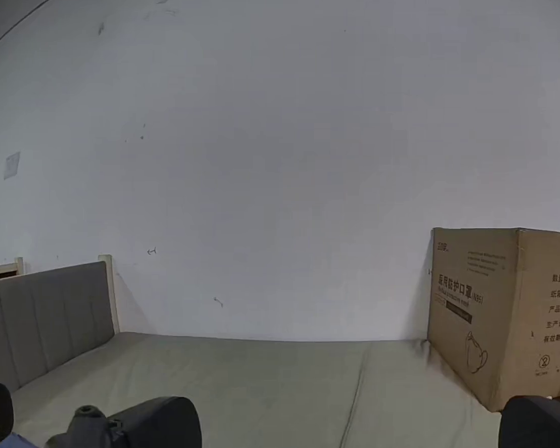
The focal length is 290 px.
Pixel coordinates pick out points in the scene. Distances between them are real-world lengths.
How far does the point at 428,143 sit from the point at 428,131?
54 mm

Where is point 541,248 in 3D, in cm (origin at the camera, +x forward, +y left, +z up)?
(48.3, -61.2, -3.5)

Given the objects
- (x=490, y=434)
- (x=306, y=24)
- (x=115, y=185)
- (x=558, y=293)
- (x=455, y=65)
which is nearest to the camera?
(x=490, y=434)

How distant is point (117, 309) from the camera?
131.1 cm

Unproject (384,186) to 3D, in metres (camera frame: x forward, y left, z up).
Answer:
(1.127, -0.423, 0.165)

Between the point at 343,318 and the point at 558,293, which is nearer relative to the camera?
the point at 558,293

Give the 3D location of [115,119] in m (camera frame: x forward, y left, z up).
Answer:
(1.352, 0.895, 0.568)

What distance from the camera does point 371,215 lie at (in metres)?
1.136

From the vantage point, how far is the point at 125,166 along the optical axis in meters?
1.325

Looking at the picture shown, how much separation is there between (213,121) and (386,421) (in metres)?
1.297

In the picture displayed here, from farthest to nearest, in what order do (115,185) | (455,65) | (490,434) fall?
(115,185)
(455,65)
(490,434)

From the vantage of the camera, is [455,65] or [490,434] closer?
[490,434]

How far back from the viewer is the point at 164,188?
50.54 inches

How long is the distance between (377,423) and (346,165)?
3.114 feet

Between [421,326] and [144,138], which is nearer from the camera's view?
[421,326]

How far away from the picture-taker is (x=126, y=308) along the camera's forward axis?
130.2cm

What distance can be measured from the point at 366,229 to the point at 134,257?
1.080 meters

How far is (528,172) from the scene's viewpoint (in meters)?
0.985

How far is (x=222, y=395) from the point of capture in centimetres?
72.2

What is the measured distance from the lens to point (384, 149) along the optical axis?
1127 mm

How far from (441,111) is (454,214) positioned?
0.467 metres

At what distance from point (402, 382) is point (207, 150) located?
119.1 cm

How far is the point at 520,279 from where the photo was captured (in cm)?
49.2
